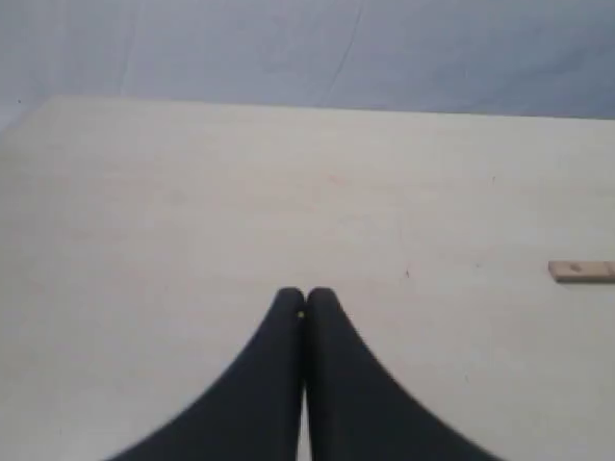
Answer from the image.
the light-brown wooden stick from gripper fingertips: 378 mm
